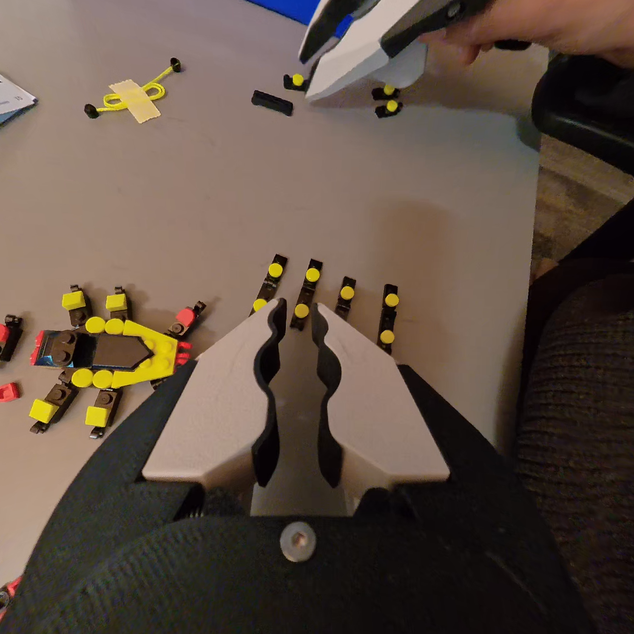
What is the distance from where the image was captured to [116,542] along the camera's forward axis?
49 millimetres

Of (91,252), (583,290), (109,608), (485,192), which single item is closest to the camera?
(109,608)

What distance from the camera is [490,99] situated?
0.290 metres

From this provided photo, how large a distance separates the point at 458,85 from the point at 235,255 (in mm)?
260

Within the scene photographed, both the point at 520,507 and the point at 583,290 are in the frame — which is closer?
the point at 520,507

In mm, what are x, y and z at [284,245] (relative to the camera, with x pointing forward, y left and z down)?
(193, 22, -44)

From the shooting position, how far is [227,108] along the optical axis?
8.58 inches

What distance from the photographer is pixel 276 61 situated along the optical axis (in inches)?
9.60

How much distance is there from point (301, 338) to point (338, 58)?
0.173 meters

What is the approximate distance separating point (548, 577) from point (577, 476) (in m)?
0.123

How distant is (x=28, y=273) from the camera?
0.497 feet

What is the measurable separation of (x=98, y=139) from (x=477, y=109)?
0.294 metres

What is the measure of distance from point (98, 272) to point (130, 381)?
0.070 metres

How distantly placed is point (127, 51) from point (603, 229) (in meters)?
0.469

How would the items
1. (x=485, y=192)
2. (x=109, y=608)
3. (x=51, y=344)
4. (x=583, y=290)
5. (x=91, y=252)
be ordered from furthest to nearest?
(x=485, y=192) > (x=583, y=290) > (x=91, y=252) > (x=51, y=344) > (x=109, y=608)

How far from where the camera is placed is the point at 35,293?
0.149 metres

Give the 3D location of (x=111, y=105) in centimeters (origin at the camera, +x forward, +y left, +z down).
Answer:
(19.3, 13.0, -13.1)

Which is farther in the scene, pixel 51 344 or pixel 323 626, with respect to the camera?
pixel 51 344

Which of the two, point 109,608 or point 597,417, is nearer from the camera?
point 109,608

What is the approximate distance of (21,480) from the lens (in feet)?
0.402

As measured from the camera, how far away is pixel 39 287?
0.151 metres

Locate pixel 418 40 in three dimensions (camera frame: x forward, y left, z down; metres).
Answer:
(0.197, -0.060, -0.164)

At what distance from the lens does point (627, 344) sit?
0.154 metres
